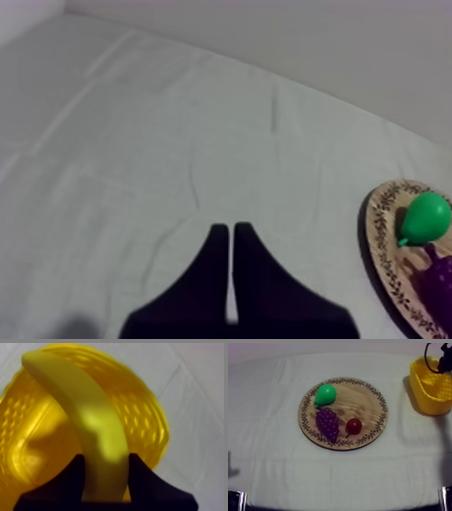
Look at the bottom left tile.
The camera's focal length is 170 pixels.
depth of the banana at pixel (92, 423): 11.7 centimetres
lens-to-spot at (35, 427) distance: 23.6 centimetres
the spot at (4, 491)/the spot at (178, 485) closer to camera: the spot at (4, 491)
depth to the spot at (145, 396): 19.6 centimetres
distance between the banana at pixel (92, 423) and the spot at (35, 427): 15.4 centimetres
